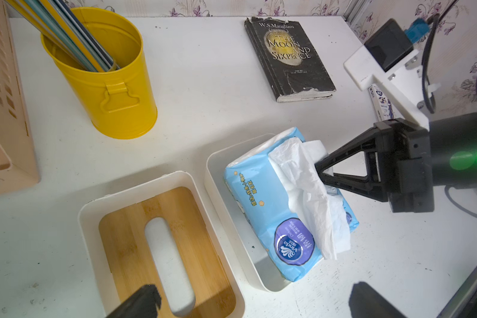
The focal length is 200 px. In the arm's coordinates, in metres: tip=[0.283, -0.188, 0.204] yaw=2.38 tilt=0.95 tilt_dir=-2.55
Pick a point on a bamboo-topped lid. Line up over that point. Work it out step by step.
Bamboo-topped lid: at (126, 234)
Spot straight below the gripper: (213, 286)
Offset right in the image ≈ -0.110 m
Offset up in the image ≈ 0.055 m
Image right, in the arm's axes = (cos(yaw), sin(yaw)) = (cos(2.38), sin(2.38)) = (-0.724, 0.690)
Image up, in the arm's axes = (-sin(yaw), cos(yaw)) = (-0.690, -0.724)
Move = offset right × image right + offset up × image up = -0.110 × (-0.724, 0.690) + 0.055 × (-0.690, -0.724) = (0.042, -0.116) m
New position = tip + move = (0.283, -0.188) + (0.042, -0.116) = (0.325, -0.304) m
Distance to move = √(0.042² + (-0.116)²) = 0.123 m
Already lined up (within 0.02 m)? 0.123 ≥ 0.02, so no
